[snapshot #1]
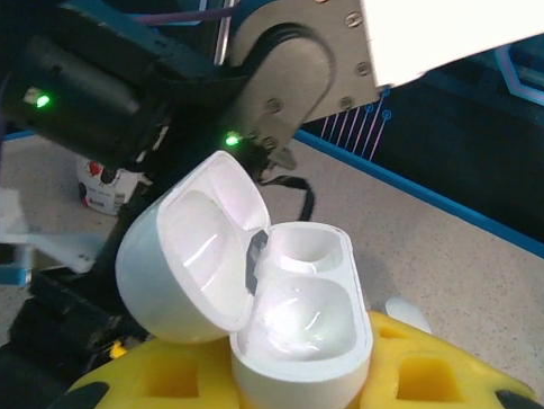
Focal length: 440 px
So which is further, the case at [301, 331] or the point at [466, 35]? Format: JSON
{"answer": "point at [466, 35]"}
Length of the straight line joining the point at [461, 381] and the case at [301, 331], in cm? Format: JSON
{"answer_cm": 2.4}
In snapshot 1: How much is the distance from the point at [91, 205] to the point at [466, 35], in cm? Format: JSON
{"answer_cm": 43.4}
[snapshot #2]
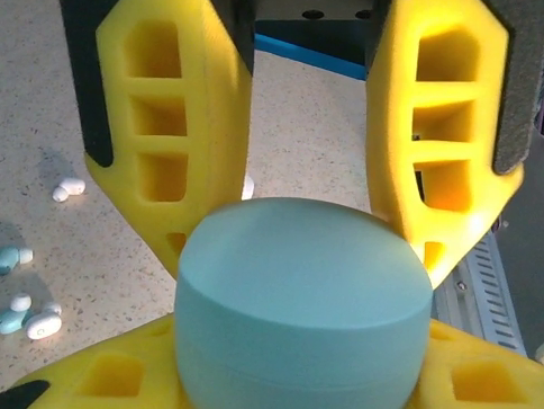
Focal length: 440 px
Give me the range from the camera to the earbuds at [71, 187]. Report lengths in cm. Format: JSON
{"answer_cm": 38.7}
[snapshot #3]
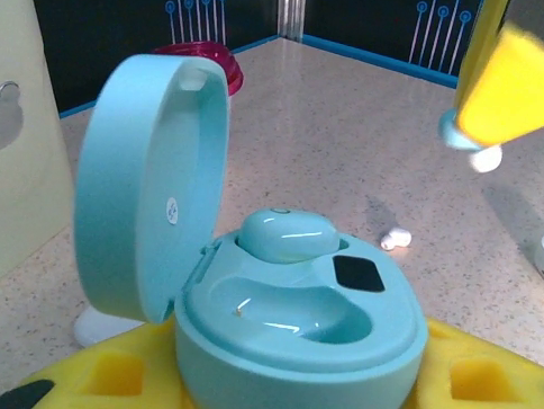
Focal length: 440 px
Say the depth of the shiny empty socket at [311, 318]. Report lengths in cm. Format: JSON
{"answer_cm": 6.8}
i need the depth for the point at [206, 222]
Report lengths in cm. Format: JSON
{"answer_cm": 9.4}
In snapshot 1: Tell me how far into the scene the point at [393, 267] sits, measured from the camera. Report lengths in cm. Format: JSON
{"answer_cm": 54.0}
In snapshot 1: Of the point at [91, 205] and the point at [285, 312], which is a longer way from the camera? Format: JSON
{"answer": "point at [91, 205]"}
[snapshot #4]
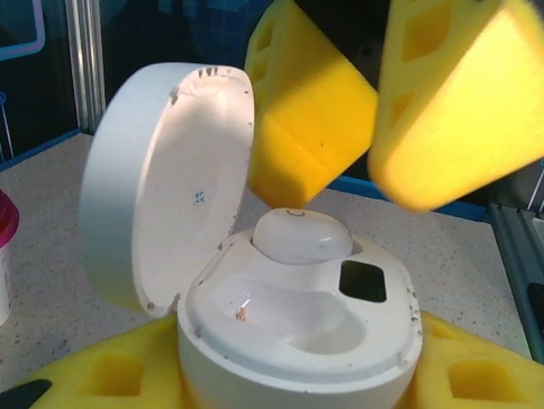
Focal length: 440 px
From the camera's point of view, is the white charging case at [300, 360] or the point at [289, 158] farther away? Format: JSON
{"answer": "point at [289, 158]"}
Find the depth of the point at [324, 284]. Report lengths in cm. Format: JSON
{"answer_cm": 7.7}
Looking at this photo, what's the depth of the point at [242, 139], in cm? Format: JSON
{"answer_cm": 9.4}
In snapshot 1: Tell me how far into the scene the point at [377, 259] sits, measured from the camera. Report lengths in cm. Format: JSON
{"answer_cm": 54.6}
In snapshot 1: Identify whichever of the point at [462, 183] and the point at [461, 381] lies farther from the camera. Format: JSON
{"answer": "point at [462, 183]"}
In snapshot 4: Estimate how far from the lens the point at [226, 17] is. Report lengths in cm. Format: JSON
{"answer_cm": 69.0}
